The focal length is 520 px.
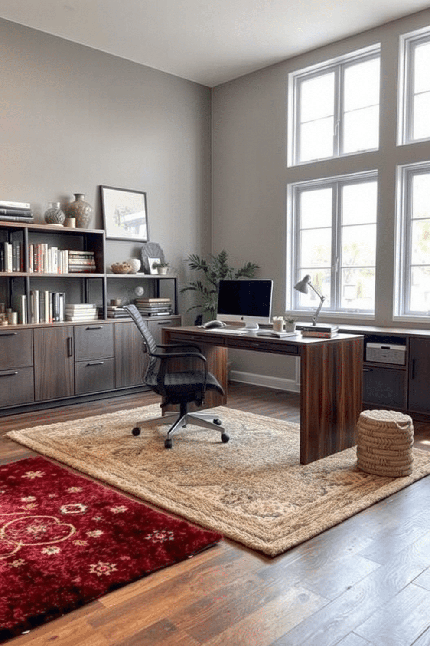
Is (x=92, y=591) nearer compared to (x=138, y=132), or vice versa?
(x=92, y=591)

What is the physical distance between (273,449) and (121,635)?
75.8 inches

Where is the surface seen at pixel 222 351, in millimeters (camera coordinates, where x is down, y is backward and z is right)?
(236, -4395, 60)

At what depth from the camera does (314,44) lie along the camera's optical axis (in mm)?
5184

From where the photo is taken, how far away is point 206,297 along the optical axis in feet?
20.5

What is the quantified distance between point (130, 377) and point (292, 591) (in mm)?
3503

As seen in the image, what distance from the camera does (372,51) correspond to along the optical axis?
4969 mm

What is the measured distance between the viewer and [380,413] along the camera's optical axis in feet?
10.5

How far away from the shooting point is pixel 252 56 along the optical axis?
5.49 m

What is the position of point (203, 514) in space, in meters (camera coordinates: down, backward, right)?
(0.91, -2.49, -0.05)

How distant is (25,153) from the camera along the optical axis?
477 centimetres

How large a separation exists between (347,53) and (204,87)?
192cm

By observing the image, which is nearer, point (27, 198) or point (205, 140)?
point (27, 198)

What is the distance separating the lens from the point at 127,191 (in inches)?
219

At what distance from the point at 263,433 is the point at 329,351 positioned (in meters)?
0.94

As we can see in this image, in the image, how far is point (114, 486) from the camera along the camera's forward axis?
2.85 metres

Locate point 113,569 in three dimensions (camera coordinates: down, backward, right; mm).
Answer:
(956, -2018, -394)

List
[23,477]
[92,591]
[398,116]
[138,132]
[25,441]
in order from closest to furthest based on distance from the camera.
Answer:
[92,591] → [23,477] → [25,441] → [398,116] → [138,132]

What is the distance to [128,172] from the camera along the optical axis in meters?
5.60

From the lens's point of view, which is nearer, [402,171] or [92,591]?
[92,591]

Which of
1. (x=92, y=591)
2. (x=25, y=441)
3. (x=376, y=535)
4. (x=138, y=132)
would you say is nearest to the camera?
(x=92, y=591)

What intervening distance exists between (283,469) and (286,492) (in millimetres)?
369

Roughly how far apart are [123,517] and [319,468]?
4.09 feet
